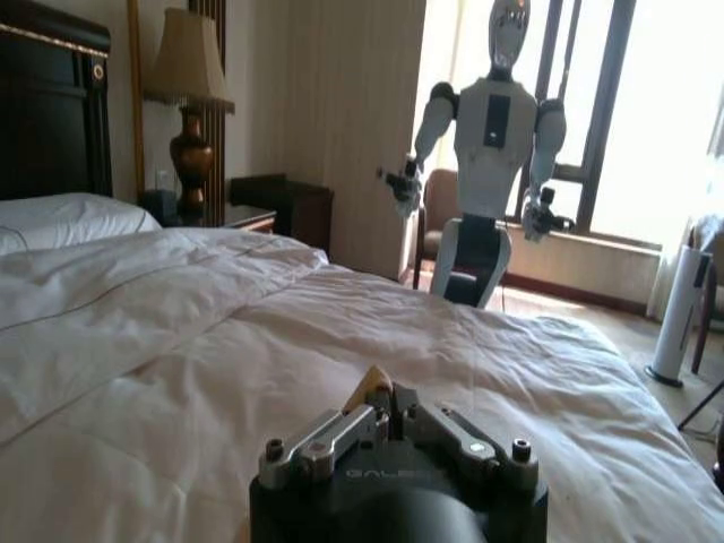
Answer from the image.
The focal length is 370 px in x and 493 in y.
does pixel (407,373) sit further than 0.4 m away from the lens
yes
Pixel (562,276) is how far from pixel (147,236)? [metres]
3.87 m
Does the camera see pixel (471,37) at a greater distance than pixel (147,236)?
yes
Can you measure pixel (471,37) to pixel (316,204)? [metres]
2.20 m
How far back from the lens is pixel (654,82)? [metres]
3.50 m
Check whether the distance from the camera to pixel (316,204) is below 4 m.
yes
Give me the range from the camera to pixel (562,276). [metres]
3.85 m
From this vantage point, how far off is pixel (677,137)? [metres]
3.51 m
